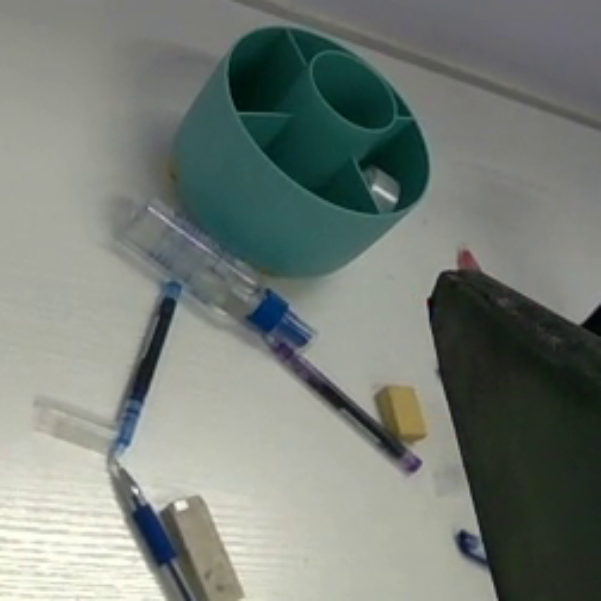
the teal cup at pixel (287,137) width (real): 5.4 in
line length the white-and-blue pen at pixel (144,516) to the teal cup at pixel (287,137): 9.1 in
